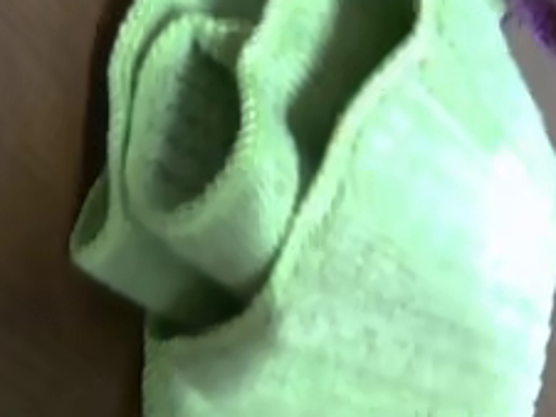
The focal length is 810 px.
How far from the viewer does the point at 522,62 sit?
14.07 inches

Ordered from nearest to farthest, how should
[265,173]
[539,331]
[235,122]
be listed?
[265,173], [235,122], [539,331]

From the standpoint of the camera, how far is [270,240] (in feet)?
0.470

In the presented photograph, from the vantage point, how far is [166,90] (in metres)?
0.156

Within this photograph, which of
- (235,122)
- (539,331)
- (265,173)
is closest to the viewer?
(265,173)

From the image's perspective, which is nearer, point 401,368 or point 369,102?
point 369,102

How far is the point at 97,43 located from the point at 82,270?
49 mm

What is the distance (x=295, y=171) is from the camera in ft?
0.481

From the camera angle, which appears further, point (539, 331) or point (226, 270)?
point (539, 331)

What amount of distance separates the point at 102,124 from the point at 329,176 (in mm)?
52

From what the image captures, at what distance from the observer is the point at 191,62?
0.159 meters

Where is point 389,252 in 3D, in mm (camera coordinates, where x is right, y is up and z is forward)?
(21, -9, 166)

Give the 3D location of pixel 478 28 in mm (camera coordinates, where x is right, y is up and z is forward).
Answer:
(37, 35, 166)

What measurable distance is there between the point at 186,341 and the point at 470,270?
0.241 ft

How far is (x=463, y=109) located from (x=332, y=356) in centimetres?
5.6

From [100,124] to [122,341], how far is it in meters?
0.047

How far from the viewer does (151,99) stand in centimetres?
15.5

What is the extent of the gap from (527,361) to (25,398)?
0.474 feet

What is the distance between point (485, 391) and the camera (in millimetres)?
215

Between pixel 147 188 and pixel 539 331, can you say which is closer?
pixel 147 188

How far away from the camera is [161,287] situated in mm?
156

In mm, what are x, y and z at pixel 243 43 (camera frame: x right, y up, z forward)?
(-7, 32, 156)

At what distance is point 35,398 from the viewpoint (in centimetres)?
15.1
